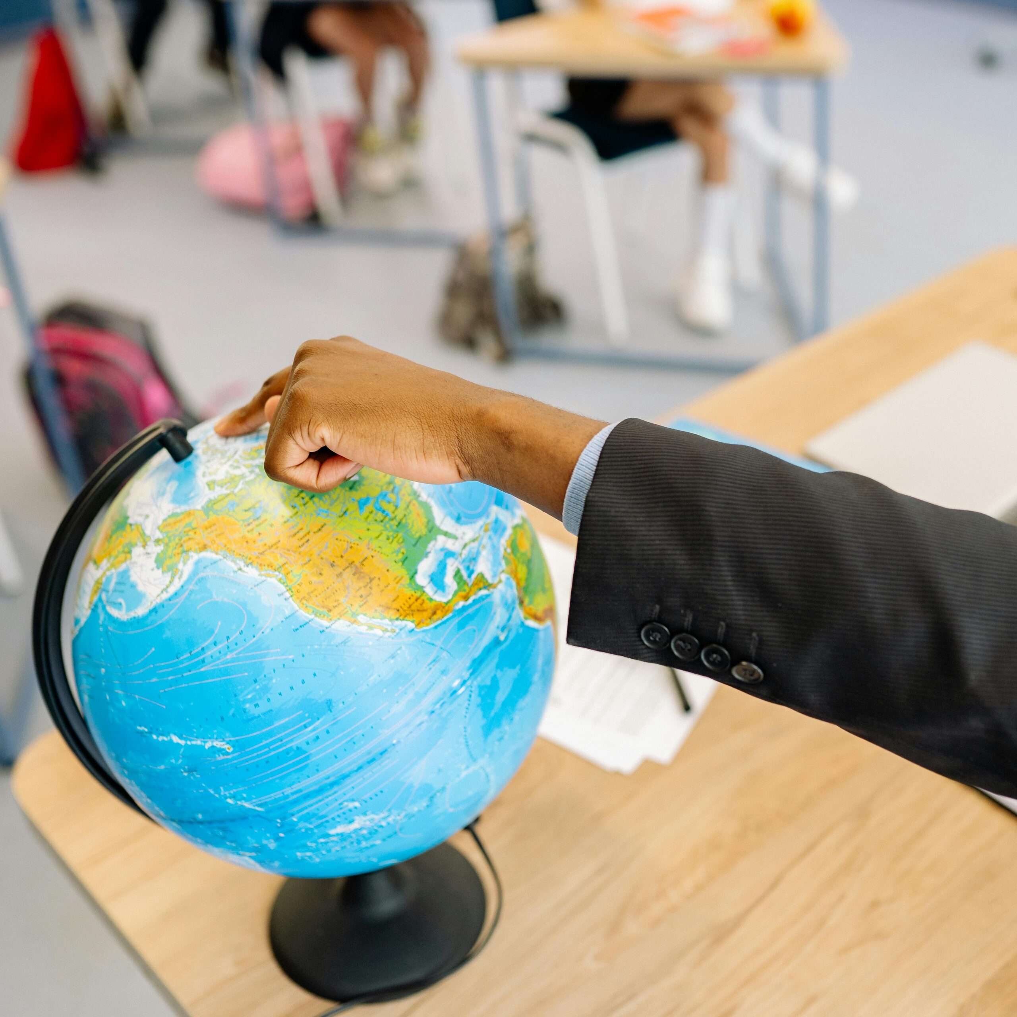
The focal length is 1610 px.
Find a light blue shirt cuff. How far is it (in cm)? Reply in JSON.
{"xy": [583, 480], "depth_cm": 75.0}
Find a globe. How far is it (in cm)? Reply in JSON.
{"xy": [310, 656], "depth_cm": 73.7}
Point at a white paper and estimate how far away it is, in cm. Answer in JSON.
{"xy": [613, 695], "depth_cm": 96.8}
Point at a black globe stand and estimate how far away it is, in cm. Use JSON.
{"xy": [305, 912], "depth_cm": 86.2}
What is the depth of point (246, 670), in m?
0.736
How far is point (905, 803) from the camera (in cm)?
90.0
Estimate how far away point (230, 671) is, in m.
0.736
